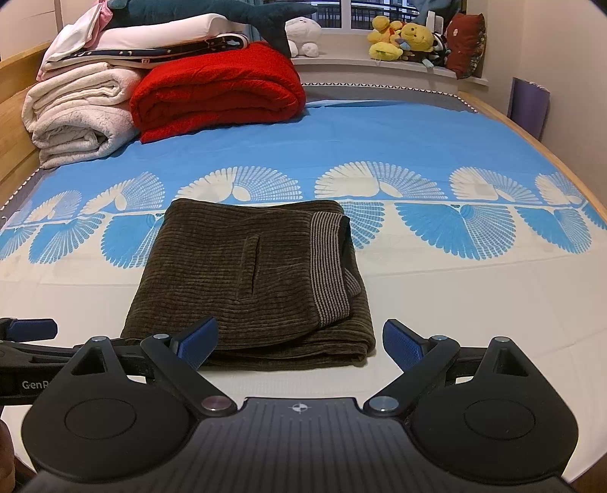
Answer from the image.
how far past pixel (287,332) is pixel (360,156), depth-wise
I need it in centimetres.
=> Approx. 37 cm.
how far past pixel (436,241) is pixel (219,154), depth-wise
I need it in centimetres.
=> Approx. 26 cm.
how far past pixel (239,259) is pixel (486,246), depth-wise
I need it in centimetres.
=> Approx. 7 cm.
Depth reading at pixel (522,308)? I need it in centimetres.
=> Approx. 33 cm.
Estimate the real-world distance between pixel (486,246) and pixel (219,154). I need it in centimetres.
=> Approx. 65 cm.
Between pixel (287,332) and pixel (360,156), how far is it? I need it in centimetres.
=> Approx. 51 cm.
